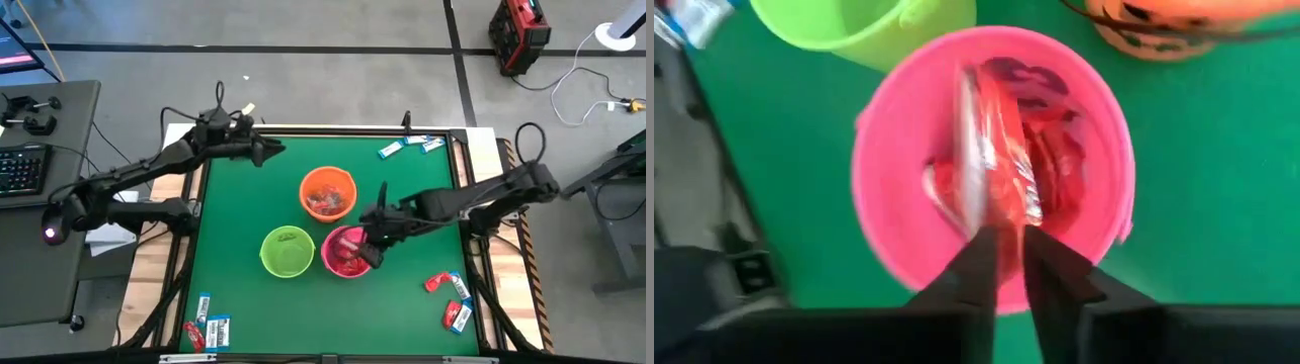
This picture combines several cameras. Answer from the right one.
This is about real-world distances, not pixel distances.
range the spot at column 769, row 51 to the spot at column 778, row 300 ... 272 millimeters.
the spot at column 769, row 51 distance from viewpoint ... 363 millimeters.
which nearer the spot at column 772, row 171 or the spot at column 1108, row 277 ... The spot at column 1108, row 277.
the spot at column 778, row 300 distance from lens ... 340 millimeters.
depth of the spot at column 1271, row 26 ... 230 millimeters.
the spot at column 952, row 24 observed depth ... 237 millimeters.
sensor-to-spot at column 1254, row 297 distance ... 231 millimeters.
dist the spot at column 1254, row 297 to the spot at column 952, row 24 ... 290 millimeters.
